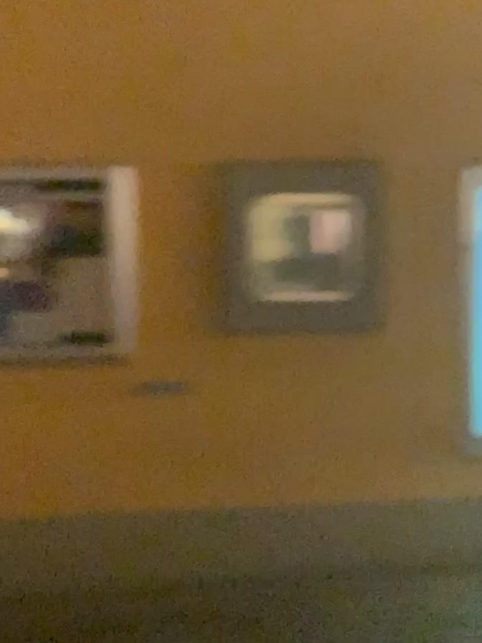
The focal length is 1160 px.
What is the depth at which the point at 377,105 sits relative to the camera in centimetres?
489

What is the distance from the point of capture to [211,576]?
487 cm

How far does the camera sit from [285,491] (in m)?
4.99

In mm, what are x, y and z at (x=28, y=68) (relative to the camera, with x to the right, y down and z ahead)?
(-852, -1017, 4682)

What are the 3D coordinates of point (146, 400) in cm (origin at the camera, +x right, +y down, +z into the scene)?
(-39, 33, 486)

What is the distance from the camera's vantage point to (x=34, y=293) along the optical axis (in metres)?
4.75

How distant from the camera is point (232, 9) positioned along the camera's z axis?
477 cm

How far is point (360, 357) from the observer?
4963mm

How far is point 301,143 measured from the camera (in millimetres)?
4851

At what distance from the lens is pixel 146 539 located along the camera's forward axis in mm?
4922

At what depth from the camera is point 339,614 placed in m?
4.47

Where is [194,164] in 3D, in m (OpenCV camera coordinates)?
(-0.19, -0.65, 4.81)
